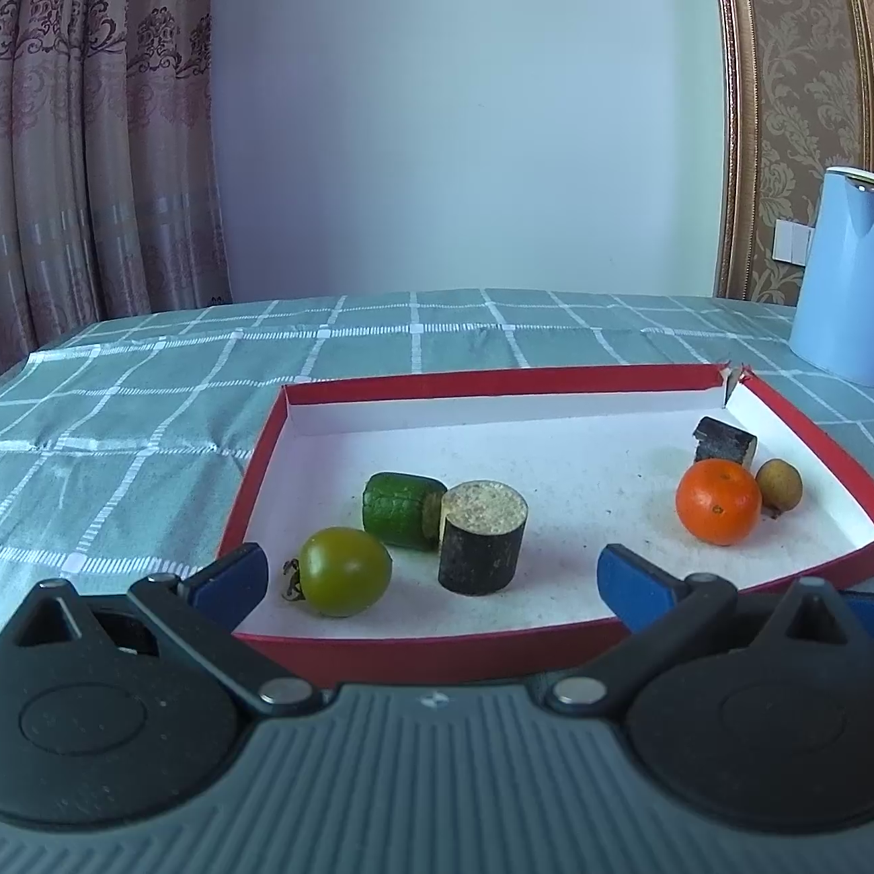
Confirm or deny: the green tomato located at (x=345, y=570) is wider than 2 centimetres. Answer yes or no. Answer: Yes
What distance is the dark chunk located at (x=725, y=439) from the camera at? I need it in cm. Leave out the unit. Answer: 23.9
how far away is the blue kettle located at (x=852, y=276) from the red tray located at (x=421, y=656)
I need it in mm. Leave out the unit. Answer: 552
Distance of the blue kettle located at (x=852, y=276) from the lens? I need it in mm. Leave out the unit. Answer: 374
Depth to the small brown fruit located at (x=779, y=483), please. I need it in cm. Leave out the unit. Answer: 22.0
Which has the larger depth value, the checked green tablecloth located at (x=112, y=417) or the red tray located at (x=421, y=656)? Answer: checked green tablecloth
